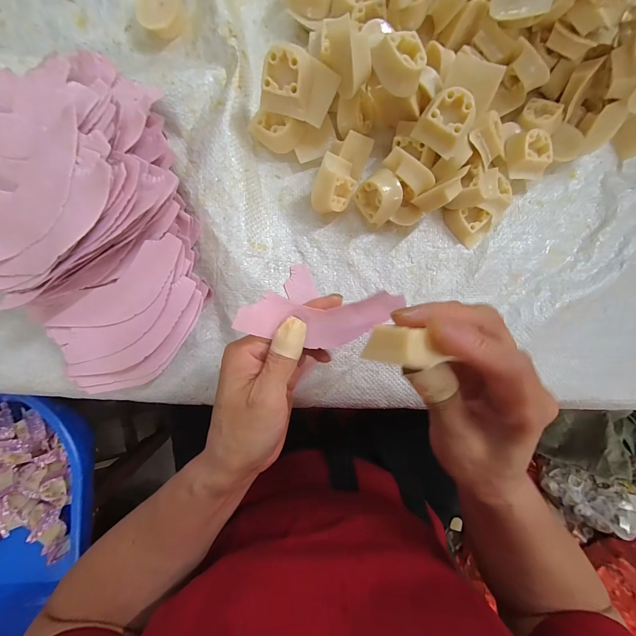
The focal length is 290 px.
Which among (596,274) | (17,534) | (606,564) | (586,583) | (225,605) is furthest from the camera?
(606,564)

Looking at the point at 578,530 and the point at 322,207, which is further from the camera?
the point at 578,530

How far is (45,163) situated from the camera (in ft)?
0.629

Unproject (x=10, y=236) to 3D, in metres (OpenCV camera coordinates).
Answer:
(-0.205, -0.055, 0.196)

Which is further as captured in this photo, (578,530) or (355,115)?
(578,530)

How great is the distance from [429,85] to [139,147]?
0.238 meters

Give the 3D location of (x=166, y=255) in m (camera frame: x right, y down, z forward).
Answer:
(-0.120, -0.049, 0.232)

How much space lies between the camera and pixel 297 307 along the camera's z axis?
0.614 ft

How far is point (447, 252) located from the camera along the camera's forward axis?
28.8 cm

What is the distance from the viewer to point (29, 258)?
0.654 feet

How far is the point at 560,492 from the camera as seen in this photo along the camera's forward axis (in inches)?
34.26

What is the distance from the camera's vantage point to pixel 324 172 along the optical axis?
24.0 centimetres

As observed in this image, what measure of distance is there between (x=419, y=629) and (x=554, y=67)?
1.539 ft

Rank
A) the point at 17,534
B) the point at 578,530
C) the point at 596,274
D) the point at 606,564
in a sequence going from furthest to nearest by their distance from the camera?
the point at 578,530 → the point at 606,564 → the point at 17,534 → the point at 596,274

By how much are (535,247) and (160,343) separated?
35.8cm

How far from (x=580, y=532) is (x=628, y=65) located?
111.7cm

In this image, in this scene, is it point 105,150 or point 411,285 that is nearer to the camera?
point 105,150

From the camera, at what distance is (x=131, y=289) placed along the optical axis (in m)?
0.233

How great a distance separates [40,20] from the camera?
25.9 cm

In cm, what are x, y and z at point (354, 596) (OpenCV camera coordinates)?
(2.4, 18.5, 19.5)

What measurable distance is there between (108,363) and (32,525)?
444mm

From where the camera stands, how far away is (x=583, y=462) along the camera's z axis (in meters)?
0.743

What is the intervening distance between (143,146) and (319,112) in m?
0.144
